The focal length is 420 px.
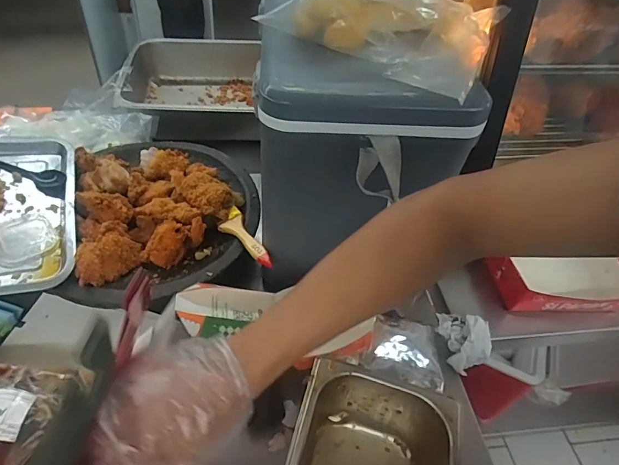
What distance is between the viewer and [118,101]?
30.20 inches

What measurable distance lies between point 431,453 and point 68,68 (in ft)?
7.179

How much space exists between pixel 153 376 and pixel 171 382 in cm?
1.7

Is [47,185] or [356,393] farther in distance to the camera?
[47,185]

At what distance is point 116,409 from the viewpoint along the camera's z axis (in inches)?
12.29

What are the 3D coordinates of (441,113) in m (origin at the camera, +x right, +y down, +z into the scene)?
(0.132, -0.120, 0.420)

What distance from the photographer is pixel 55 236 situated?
579 millimetres

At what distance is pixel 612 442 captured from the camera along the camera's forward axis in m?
1.380

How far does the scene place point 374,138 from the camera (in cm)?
43.6

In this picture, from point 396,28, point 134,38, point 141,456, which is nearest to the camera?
point 141,456

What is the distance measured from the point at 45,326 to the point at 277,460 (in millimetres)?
364

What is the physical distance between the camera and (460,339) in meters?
0.594

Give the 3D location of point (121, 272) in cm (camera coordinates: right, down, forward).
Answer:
(-26.2, 5.6, 57.1)

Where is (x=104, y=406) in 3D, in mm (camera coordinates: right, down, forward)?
(-158, 134, 320)

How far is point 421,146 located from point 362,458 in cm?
36.8

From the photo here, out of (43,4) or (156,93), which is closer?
(156,93)

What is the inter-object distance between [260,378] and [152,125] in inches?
22.09

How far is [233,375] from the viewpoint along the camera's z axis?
343 millimetres

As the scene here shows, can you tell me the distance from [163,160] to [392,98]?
0.442 m

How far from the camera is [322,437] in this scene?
0.517 meters

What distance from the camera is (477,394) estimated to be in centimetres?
117.8

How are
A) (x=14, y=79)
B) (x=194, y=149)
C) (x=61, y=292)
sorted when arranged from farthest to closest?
(x=14, y=79), (x=194, y=149), (x=61, y=292)

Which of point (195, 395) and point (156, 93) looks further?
point (156, 93)
